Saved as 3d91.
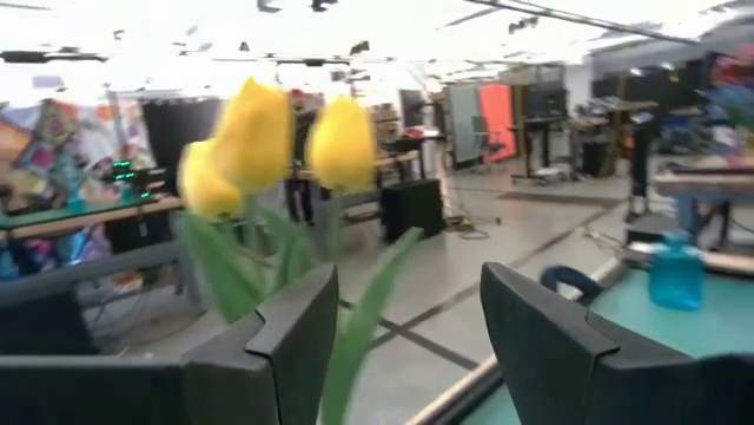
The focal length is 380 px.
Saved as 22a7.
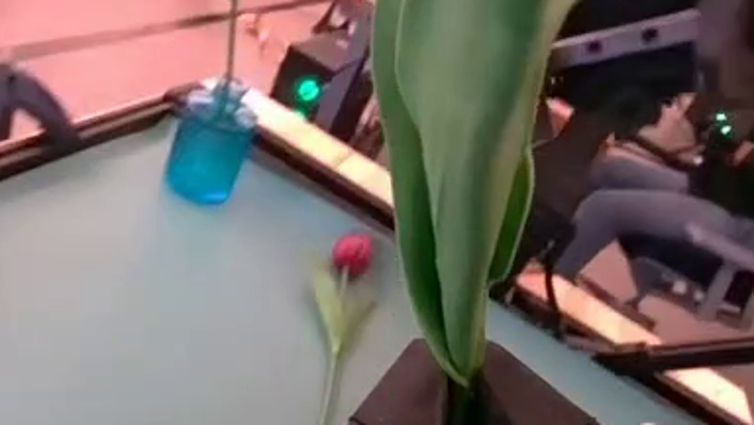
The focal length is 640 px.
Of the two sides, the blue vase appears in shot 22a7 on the left.
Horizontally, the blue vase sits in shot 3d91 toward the right.
